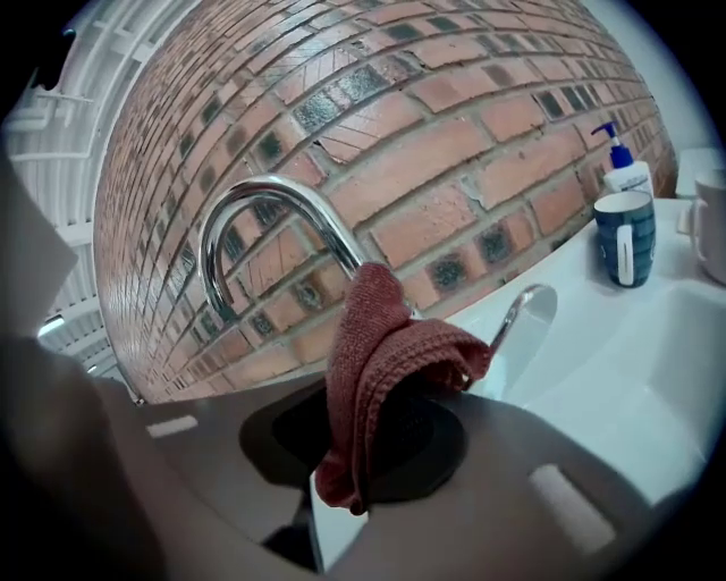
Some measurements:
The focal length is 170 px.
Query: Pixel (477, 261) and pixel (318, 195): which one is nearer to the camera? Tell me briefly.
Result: Should be pixel (318, 195).
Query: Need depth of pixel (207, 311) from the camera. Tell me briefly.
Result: Depth: 25.8 centimetres.
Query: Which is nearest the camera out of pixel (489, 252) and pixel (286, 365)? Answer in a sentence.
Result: The closer one is pixel (489, 252).
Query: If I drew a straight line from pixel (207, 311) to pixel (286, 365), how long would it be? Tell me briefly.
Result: Looks like 18.7 centimetres.
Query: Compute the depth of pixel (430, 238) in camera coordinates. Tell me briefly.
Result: 17.4 centimetres, roughly.
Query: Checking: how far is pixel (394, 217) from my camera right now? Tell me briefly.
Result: Somewhere near 17.4 centimetres.
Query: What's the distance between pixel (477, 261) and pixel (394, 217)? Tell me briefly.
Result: Roughly 10.7 centimetres in a straight line.
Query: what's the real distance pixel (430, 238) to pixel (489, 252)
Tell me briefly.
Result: About 7.3 centimetres, straight-line.
